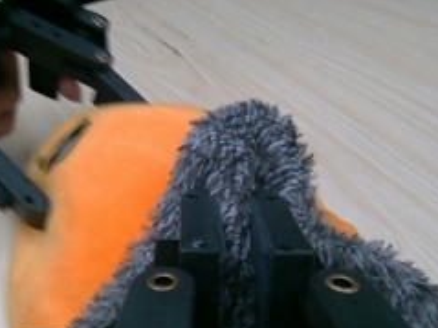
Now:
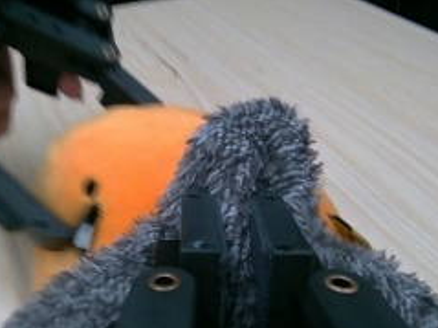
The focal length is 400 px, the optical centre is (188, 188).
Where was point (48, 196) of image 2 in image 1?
moved
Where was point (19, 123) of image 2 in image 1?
[26, 114]
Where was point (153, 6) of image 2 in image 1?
out of view
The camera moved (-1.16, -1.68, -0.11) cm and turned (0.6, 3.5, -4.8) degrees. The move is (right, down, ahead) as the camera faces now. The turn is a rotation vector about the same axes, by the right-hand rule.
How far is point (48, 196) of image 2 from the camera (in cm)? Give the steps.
In image 1: it moved, so can't triangulate
Estimated depth ≈ 15.0 cm
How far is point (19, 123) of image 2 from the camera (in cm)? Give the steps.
In image 1: (26, 114)
Lens distortion: small
Without the rotation = (26, 114) rotated by (-0.6, -3.5, 4.8) degrees = (4, 102)
Disparity in y = 102 - 123 = -21 px
Pixels from centre = 102 - 188 = -86 px
Depth = (focal length · move down - pixels from centre · move ahead) / disparity = (400 · (-1.68) - (-86) · (-0.11)) / (-21) = (-672 - 9.46) / (-21) = -681.46 / (-21) = 32.5 cm
